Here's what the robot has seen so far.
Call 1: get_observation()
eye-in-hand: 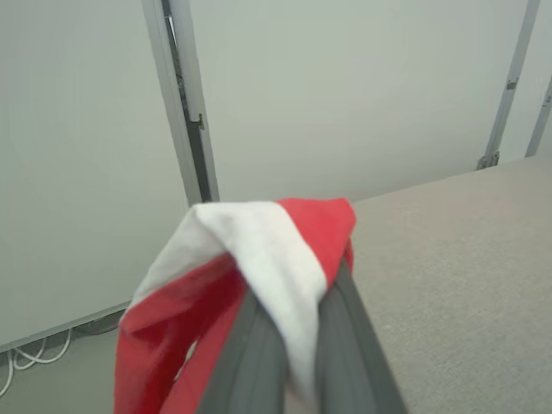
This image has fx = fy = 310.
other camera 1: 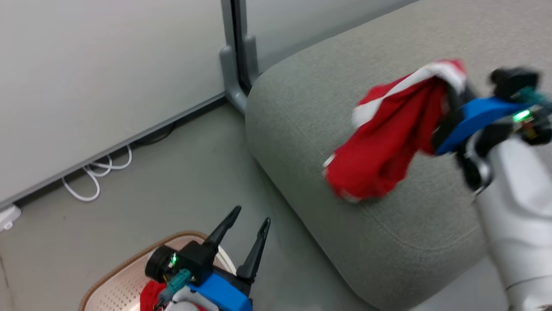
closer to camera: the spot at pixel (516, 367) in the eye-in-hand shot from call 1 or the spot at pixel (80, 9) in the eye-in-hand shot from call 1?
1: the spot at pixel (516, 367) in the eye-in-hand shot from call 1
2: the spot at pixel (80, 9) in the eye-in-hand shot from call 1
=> 1
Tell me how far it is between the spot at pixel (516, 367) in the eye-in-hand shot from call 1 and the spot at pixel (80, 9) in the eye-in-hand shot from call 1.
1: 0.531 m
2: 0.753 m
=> 2
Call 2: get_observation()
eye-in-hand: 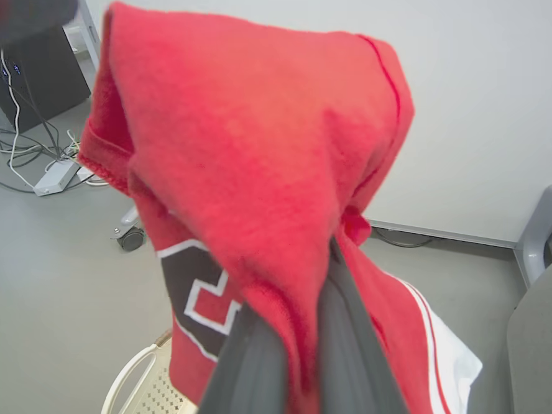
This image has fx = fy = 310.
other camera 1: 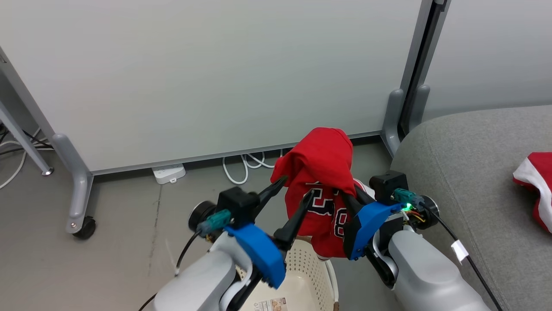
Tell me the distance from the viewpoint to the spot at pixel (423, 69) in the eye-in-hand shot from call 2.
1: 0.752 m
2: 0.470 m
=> 2
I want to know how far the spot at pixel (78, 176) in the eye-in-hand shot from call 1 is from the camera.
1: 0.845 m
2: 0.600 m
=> 2
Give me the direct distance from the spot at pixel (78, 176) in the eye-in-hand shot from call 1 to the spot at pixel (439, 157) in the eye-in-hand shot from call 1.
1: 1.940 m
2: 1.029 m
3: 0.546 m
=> 2
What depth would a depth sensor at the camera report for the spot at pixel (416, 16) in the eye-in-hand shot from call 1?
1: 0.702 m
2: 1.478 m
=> 1
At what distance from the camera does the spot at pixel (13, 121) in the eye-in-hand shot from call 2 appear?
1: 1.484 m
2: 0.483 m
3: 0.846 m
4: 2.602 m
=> 1
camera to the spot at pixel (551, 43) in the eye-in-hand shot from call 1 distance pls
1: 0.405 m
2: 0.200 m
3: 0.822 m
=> 3
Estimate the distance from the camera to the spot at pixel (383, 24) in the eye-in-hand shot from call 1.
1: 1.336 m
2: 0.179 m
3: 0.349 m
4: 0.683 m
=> 4
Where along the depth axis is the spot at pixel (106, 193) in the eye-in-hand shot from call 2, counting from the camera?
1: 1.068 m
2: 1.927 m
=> 1
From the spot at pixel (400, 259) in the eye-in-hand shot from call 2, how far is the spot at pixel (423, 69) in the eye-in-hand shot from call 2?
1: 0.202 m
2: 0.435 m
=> 2
